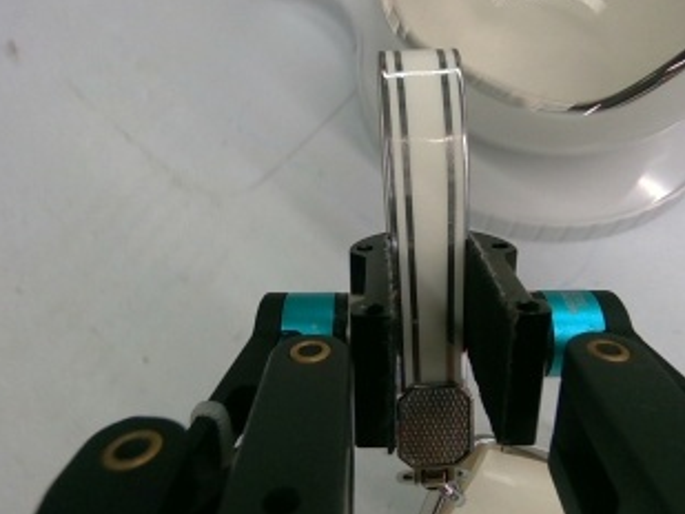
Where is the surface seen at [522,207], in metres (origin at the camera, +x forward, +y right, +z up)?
(0.186, 0.071, 0.020)

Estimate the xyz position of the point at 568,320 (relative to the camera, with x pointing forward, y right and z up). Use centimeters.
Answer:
(7.7, 3.7, -1.0)

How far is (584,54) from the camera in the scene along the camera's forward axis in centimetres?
20.1

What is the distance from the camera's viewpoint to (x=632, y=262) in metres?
0.185

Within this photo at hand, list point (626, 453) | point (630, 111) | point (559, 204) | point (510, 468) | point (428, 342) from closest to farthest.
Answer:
point (626, 453), point (428, 342), point (630, 111), point (510, 468), point (559, 204)

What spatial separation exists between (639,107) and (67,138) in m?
0.244

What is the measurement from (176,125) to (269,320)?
18.3 cm

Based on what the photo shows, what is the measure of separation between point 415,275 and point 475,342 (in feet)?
0.058

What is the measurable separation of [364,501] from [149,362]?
9.9cm

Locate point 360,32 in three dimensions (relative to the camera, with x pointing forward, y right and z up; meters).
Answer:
(0.227, 0.009, 0.107)

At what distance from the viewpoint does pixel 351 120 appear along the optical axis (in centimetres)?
22.6

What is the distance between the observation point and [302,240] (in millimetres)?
207

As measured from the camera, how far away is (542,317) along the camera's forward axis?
73 mm

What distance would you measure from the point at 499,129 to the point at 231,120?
0.131m

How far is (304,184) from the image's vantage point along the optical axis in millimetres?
217

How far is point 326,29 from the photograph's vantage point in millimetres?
246

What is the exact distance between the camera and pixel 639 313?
177mm

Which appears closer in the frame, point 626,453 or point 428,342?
point 626,453

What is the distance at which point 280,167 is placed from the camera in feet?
0.726

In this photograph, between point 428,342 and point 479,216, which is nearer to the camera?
point 428,342

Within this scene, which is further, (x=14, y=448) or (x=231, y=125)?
(x=231, y=125)

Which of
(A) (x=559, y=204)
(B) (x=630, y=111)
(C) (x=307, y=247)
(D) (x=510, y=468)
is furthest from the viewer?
(C) (x=307, y=247)

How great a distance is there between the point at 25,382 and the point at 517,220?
205mm
